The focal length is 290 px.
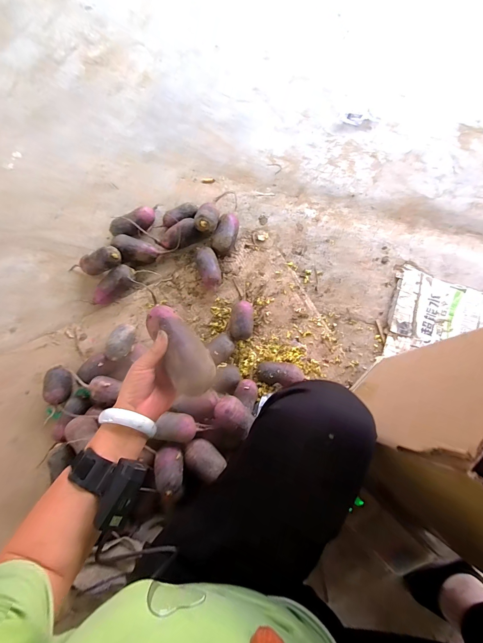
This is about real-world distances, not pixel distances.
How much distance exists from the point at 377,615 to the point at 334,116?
1.315 metres

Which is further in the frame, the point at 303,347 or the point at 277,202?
the point at 277,202

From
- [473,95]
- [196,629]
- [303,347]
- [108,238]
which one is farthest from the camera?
[473,95]

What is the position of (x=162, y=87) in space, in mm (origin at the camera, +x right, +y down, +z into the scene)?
(-267, -796, 999)

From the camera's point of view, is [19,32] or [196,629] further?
[19,32]

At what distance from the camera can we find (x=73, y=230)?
0.884 meters

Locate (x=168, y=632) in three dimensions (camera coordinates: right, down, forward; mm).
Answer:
(-51, 217, 204)

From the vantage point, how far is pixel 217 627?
22.3 centimetres

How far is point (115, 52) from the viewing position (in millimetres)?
1058

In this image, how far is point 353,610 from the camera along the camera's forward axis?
0.599 m

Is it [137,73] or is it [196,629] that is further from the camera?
[137,73]

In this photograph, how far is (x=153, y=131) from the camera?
964mm

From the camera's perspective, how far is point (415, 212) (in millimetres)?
880

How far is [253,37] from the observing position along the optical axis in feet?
3.466

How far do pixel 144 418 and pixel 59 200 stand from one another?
2.843 ft

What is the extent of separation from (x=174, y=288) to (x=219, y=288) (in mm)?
129

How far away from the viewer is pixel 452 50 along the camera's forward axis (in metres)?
1.017

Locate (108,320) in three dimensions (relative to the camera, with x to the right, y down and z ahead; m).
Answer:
(-0.366, -0.003, 0.807)

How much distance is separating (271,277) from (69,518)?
65.5cm

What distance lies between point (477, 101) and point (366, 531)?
131.1cm

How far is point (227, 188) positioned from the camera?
35.74 inches

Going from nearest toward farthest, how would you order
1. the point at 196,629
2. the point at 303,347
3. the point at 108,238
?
the point at 196,629 → the point at 303,347 → the point at 108,238

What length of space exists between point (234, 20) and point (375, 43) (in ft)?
1.684
